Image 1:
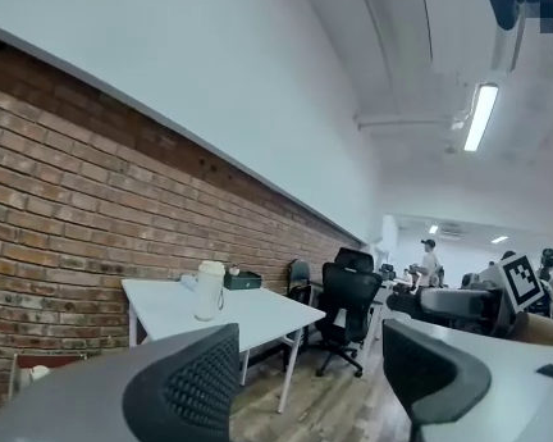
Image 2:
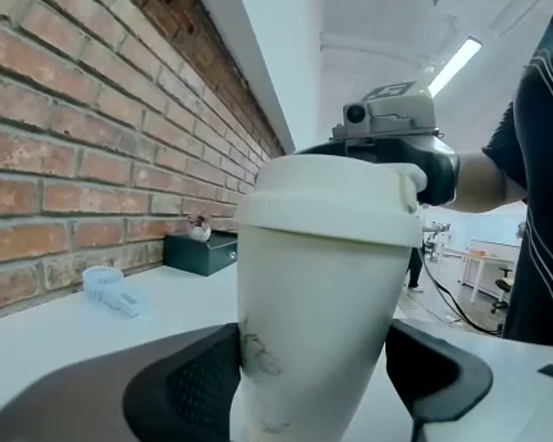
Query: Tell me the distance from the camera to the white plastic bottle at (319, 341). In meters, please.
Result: 0.06
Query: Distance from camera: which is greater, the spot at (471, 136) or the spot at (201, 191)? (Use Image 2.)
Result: spot at (471, 136)
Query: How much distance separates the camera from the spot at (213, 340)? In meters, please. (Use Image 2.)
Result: 0.07
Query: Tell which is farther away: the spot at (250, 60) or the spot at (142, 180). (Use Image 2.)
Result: spot at (250, 60)
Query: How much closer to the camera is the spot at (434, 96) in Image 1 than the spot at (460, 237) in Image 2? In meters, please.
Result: 1.35
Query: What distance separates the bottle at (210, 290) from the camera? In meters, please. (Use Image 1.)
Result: 0.61
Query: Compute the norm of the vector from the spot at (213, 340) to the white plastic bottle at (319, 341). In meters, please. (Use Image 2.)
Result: 0.04
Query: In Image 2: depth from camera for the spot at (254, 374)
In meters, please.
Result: 0.07
